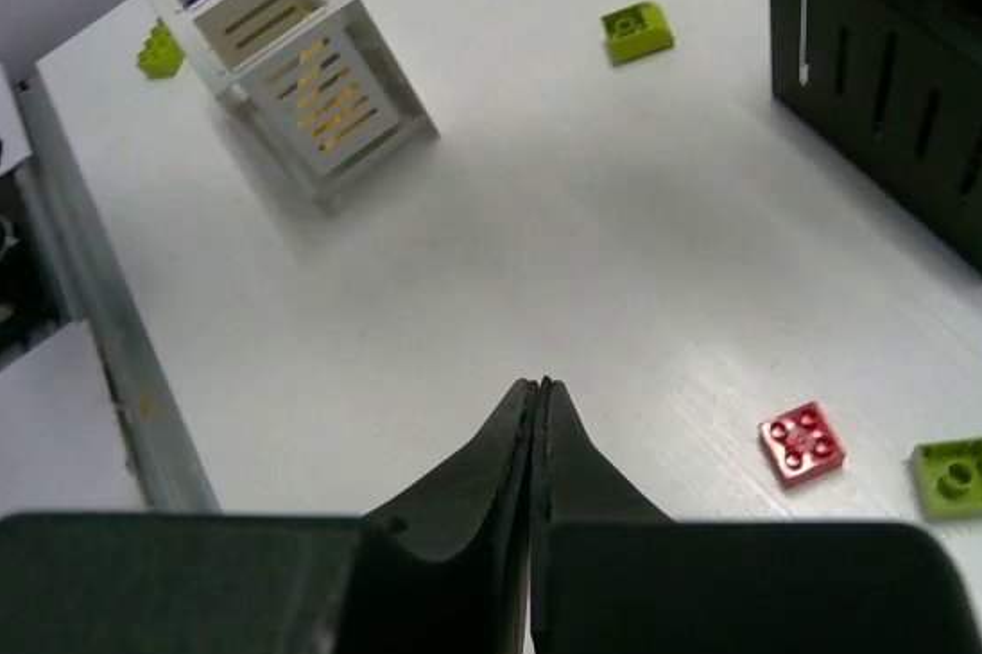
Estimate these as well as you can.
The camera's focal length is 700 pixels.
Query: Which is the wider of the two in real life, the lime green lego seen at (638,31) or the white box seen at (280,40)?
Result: the white box
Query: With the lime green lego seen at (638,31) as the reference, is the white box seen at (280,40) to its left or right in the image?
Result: left
